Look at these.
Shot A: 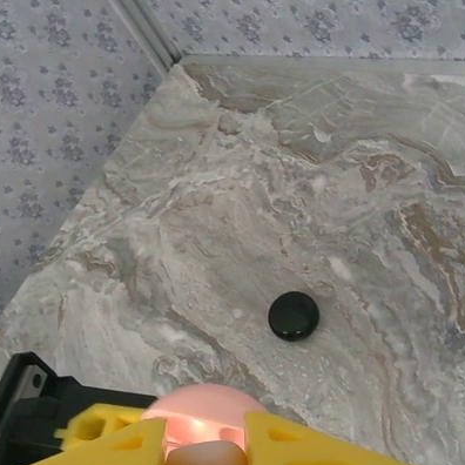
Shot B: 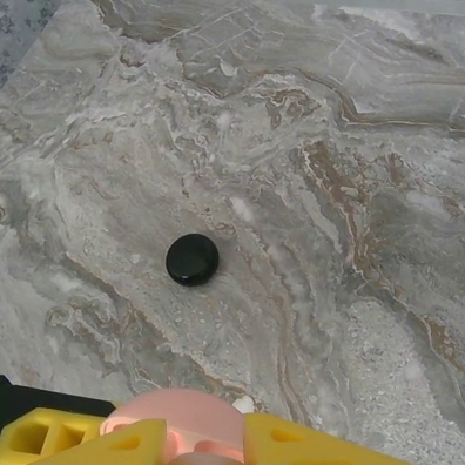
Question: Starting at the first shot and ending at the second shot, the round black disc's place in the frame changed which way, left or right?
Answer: left

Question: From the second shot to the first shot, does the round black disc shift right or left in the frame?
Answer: right

